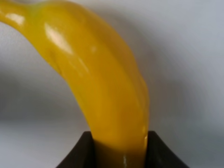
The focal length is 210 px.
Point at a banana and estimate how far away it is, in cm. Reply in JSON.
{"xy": [105, 80], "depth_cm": 8.4}
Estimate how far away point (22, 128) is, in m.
0.149
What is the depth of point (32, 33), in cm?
9.3
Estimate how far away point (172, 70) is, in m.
0.122
